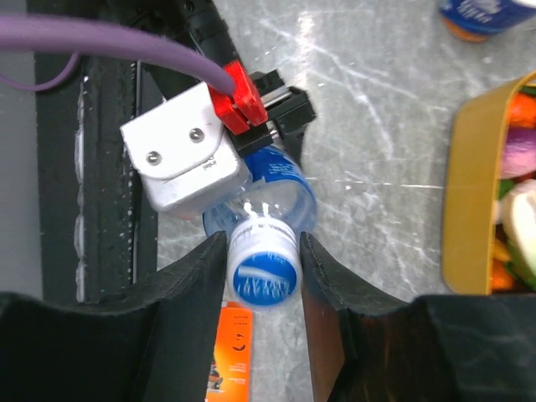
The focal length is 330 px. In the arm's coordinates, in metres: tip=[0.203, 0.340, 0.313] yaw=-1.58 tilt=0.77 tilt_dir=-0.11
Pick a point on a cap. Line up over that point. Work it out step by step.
Cap: at (264, 270)
Going straight down, the gripper lands at: (262, 240)
Gap right in the image ≈ 0.000 m
Gap up in the image ≈ -0.007 m
Image right, in the arm's axes = (cos(yaw), sin(yaw)) = (cos(-1.58), sin(-1.58)) = (-0.009, -1.000)
Image up, in the arm's axes = (-sin(yaw), cos(yaw)) = (1.000, -0.009)
Move = gap right × image right + gap up × image up = 0.000 × (-0.009, -1.000) + (-0.007) × (1.000, -0.009) = (-0.007, 0.000) m
New position = tip + move = (0.203, 0.340) + (-0.007, 0.000) = (0.196, 0.340) m
Length of the move = √((-0.007)² + 0.000²) = 0.007 m
Lined up to begin with (within 0.02 m)? 0.007 < 0.02, so yes
